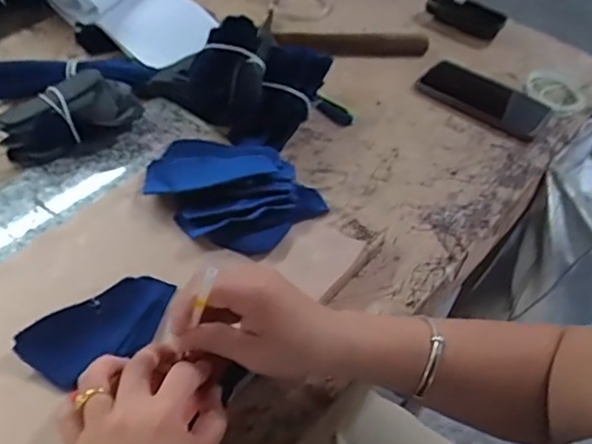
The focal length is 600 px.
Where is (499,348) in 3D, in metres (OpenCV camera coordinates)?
(0.148, 0.092, 0.437)

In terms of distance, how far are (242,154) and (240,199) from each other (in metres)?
0.057

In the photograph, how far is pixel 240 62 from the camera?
0.600 m

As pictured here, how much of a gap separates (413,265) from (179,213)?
219 millimetres

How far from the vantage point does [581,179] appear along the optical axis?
0.775 metres

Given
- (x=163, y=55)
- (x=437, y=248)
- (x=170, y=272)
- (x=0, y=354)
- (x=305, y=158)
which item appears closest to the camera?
(x=0, y=354)

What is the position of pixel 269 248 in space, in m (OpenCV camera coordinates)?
(-0.023, 0.023, 0.525)

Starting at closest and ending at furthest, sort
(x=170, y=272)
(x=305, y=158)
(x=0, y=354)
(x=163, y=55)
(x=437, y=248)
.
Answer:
(x=0, y=354)
(x=170, y=272)
(x=437, y=248)
(x=305, y=158)
(x=163, y=55)

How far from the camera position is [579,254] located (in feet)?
2.348

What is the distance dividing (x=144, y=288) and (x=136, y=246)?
0.159ft

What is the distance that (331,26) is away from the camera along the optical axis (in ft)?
2.807

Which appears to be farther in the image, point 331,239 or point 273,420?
point 331,239

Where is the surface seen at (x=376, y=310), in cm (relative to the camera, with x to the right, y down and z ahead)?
(7.0, 7.7, 52.0)

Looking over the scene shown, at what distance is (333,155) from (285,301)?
0.937 ft

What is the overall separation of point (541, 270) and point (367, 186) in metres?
0.276

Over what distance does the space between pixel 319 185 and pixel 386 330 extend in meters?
0.227

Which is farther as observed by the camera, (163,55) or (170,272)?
(163,55)

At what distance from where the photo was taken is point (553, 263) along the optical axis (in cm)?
72.7

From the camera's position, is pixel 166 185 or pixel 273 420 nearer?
pixel 273 420

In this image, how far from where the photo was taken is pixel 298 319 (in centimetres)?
39.8

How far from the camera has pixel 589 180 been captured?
0.790 meters

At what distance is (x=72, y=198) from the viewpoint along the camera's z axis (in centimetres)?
55.0

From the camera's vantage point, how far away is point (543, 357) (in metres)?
0.428
